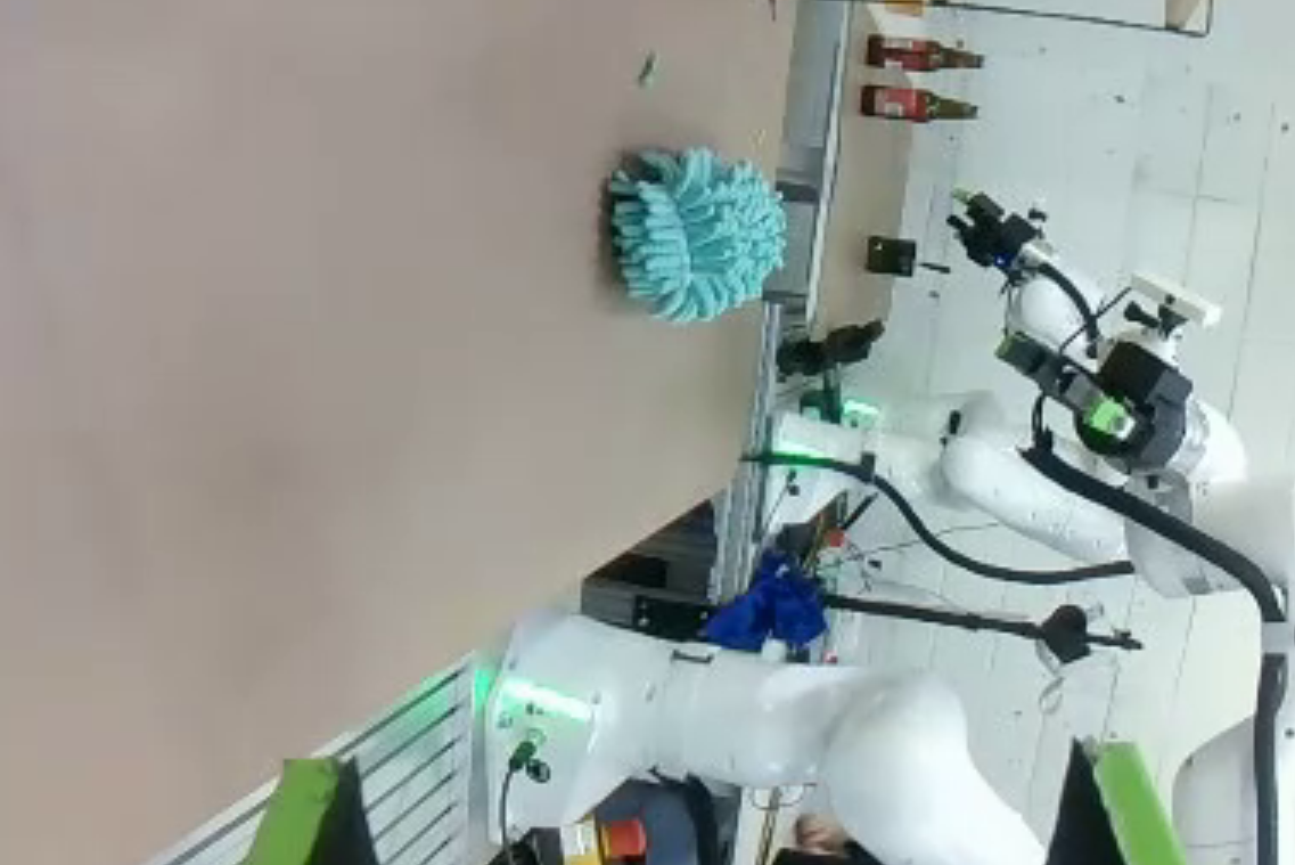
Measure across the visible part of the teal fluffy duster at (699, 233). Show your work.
True size: about 10.8 cm
Edge pixels: (693, 148), (705, 319)
Size in the image = sqrt((705 - 693)^2 + (319 - 148)^2) = 171 px
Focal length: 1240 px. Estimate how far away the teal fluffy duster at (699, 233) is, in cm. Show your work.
Depth = focal length * true size / size in the image = 1240 * 10.8 / 171 = 78.3 cm
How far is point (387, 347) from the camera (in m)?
0.494
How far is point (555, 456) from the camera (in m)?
0.698
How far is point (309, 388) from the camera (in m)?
0.442
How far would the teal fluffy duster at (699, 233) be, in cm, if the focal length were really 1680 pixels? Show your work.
Depth = focal length * true size / size in the image = 1680 * 10.8 / 171 = 106.1 cm
